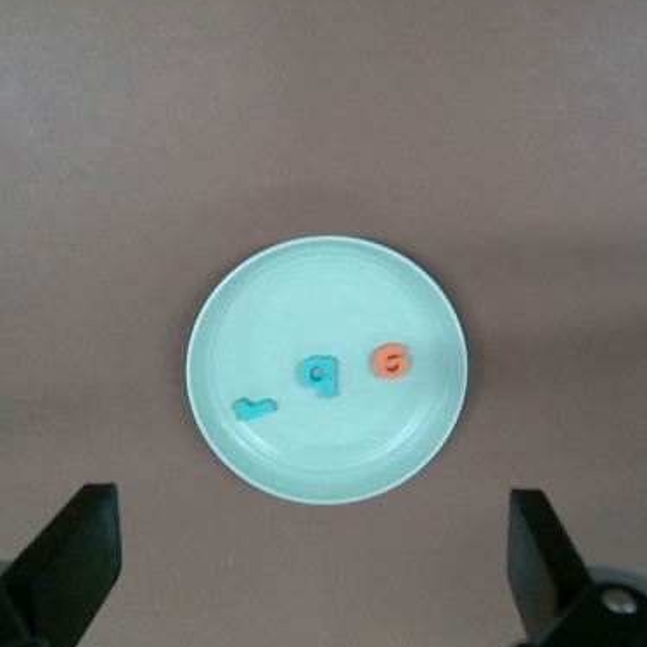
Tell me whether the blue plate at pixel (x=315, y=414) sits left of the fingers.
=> Yes
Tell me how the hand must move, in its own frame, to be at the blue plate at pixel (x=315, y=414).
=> Left by 2.2 cm, then down by 9.4 cm, then forward by 32.9 cm
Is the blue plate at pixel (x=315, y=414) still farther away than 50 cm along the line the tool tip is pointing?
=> No
